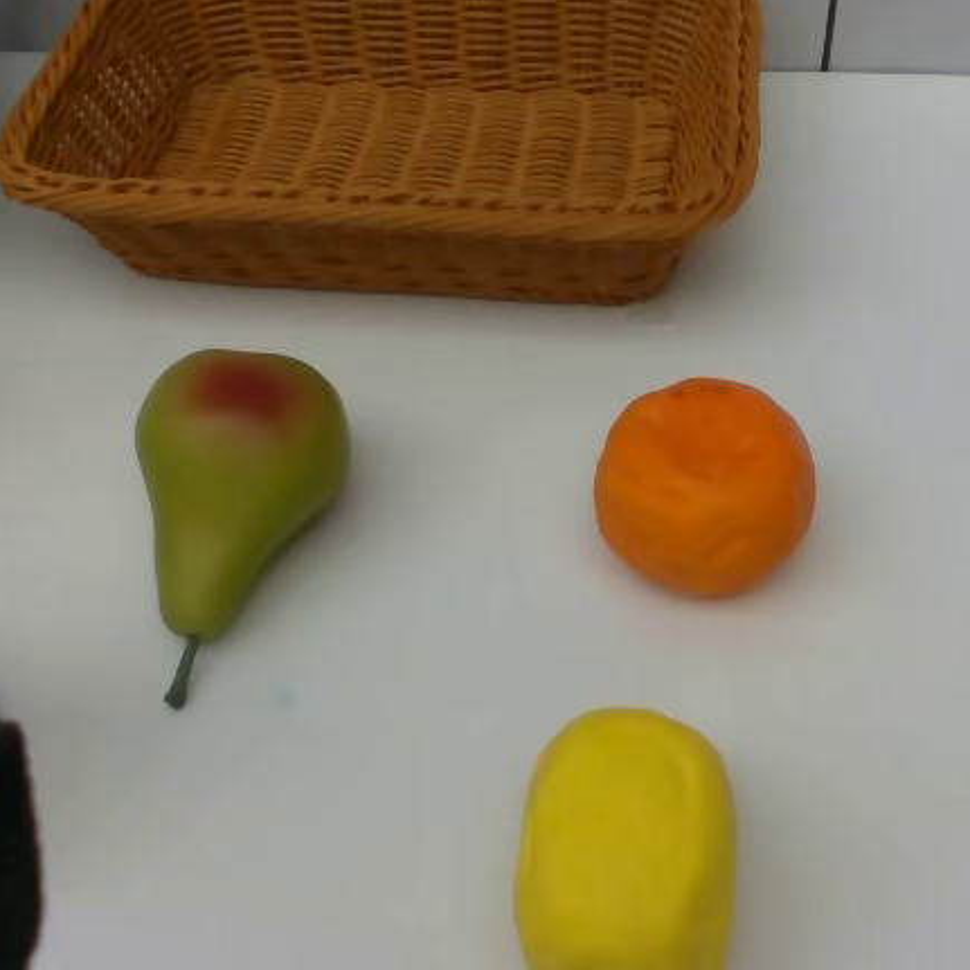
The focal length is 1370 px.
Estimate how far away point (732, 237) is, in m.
0.588
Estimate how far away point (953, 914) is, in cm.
39.0
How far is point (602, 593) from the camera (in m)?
0.466
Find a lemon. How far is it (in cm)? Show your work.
Pixel: (629, 804)
Edge pixels: (521, 838), (734, 838)
Apparent size = 734 - 521 = 213 px
Physical size: about 5.6 cm
Distance from the camera = focal length * physical size / apparent size = 1370 * 5.6 / 213 = 36.0 cm
